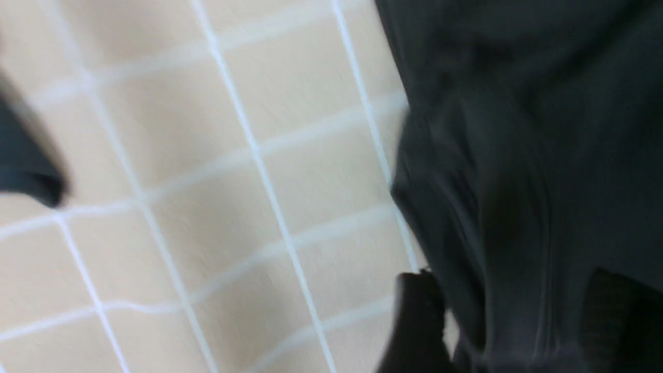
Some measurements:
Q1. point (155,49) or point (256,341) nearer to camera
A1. point (155,49)

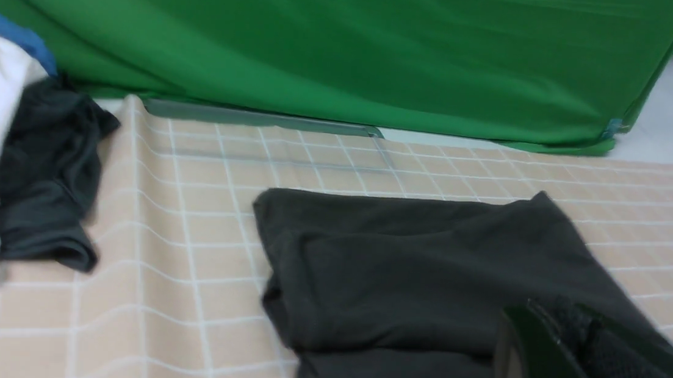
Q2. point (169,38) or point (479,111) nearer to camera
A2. point (169,38)

